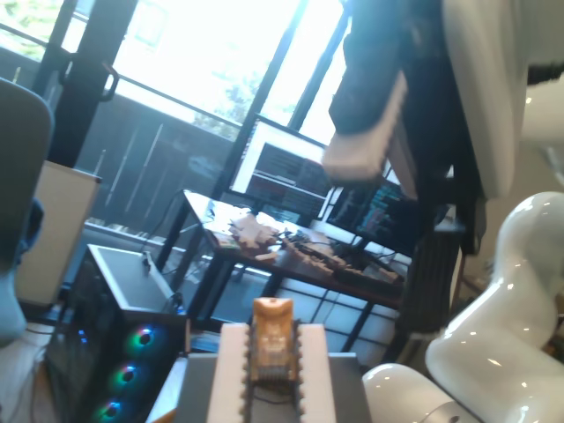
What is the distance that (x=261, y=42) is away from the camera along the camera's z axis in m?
2.744

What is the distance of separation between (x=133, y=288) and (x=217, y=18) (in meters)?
1.574

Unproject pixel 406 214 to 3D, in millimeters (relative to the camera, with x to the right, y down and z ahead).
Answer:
(571, -4, 2484)

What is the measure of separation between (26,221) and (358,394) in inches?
58.97

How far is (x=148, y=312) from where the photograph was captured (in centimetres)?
153.8

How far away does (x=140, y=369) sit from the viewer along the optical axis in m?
1.603

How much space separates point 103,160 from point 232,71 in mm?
793

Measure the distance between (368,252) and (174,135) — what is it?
45.58 inches

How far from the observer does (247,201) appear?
85.40 inches

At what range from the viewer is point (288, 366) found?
4.70 inches

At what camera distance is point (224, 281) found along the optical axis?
2512mm

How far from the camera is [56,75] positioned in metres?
2.141

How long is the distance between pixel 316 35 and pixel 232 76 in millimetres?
479

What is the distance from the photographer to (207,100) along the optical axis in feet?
9.129

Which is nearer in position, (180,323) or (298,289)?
(180,323)

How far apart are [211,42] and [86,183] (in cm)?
109.1

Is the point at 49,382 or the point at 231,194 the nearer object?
the point at 49,382

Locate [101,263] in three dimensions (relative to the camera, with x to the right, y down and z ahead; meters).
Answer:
(-0.573, 0.150, 1.709)

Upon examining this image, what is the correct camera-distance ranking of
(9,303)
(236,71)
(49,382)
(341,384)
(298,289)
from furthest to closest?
(236,71) > (298,289) > (49,382) > (9,303) > (341,384)

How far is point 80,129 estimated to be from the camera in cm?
210.3

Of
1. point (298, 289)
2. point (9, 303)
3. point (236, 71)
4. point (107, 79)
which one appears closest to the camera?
point (9, 303)

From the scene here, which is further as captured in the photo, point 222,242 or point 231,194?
point 231,194

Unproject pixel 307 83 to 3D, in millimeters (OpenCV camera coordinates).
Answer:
(131, -695, 2831)
